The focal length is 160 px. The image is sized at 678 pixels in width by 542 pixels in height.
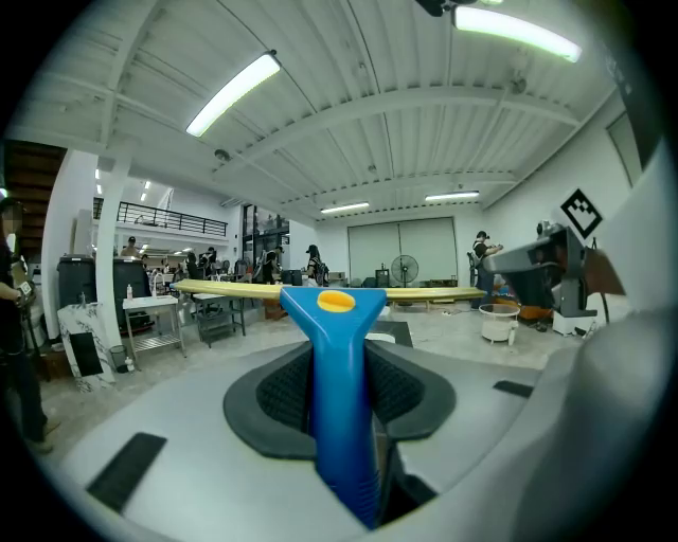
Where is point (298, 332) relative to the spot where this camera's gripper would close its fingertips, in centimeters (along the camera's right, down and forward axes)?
(-72.2, 115.8, 261.7)

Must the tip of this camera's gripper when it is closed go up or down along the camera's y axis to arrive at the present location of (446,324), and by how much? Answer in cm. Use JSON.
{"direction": "down", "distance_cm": 104.5}

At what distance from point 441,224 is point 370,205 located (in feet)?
8.10

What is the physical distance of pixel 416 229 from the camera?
15.954 ft

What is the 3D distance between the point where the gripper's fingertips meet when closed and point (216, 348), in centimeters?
278.3

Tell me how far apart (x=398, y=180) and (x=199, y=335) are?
4.68 meters

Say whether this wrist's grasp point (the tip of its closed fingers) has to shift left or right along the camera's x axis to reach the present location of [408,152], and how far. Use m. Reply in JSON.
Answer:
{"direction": "right", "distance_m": 1.146}

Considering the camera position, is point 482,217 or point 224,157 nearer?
point 224,157

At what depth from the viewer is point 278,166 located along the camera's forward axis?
94.57 inches

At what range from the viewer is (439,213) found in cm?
451.9

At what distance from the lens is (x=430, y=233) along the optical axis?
4.73 m

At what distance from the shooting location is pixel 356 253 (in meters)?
5.48

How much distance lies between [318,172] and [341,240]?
303.1 cm

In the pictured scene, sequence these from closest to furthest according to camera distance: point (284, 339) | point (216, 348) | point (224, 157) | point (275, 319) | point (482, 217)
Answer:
point (224, 157) → point (216, 348) → point (284, 339) → point (275, 319) → point (482, 217)

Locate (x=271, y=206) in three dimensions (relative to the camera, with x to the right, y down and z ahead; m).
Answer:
(-1.620, -1.470, 3.634)

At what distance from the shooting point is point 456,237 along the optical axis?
4.43m

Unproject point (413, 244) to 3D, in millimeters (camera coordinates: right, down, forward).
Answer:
(2484, -735, 4891)

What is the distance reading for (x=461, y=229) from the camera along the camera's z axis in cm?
436.2

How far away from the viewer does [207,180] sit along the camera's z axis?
2.09 meters

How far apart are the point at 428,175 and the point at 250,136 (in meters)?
3.21

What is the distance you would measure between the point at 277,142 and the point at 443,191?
12.826 feet

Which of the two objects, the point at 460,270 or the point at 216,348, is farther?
the point at 460,270

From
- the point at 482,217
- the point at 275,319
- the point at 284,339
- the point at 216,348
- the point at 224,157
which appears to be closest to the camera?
the point at 224,157

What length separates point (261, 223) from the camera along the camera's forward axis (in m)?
5.87

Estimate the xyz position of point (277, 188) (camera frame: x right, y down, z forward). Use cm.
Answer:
(-131.0, -168.4, 313.8)

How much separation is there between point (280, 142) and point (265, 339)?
2.92m

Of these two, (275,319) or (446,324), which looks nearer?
(446,324)
